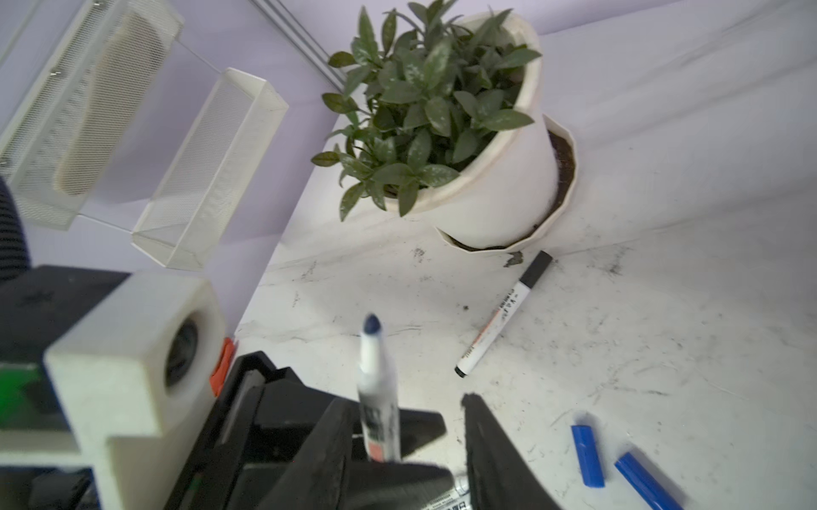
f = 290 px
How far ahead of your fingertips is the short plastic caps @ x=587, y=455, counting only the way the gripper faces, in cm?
5.5 centimetres
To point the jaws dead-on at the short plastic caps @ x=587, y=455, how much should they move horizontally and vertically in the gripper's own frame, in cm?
right 13.1 centimetres, down 12.6 centimetres
